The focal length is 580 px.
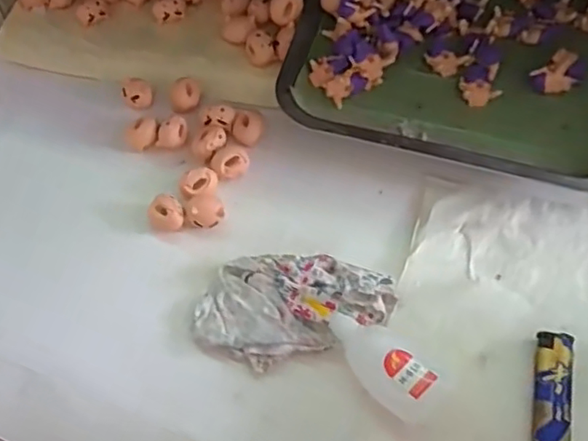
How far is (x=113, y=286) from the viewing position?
41.5 centimetres

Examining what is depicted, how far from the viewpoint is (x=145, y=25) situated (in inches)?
20.74

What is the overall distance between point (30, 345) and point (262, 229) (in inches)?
7.77

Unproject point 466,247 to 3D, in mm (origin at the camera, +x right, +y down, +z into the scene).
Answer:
(119, 20, 460)

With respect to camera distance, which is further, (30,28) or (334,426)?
(30,28)

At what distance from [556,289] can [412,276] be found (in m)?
0.094

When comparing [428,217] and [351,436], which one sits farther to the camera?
[428,217]

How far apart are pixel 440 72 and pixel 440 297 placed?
0.193 m

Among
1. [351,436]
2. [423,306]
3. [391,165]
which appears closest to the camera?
[351,436]

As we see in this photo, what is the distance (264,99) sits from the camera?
503mm

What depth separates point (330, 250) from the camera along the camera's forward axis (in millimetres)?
457

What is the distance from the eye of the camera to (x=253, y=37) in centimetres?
50.6

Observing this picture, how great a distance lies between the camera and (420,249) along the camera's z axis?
454 mm

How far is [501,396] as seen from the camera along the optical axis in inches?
16.04

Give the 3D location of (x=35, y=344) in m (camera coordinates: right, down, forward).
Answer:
(-0.186, 0.090, 0.385)

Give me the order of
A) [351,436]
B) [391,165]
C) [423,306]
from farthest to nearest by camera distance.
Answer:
[391,165]
[423,306]
[351,436]

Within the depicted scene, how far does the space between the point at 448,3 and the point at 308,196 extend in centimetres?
19.8

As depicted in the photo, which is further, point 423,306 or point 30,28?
point 30,28

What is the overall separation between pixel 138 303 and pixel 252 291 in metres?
0.084

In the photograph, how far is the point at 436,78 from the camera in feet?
1.691

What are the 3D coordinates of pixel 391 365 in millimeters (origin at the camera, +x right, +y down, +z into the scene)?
(58, 92, 385)

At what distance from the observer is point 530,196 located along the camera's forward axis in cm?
48.2

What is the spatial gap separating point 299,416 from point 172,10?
1.210ft
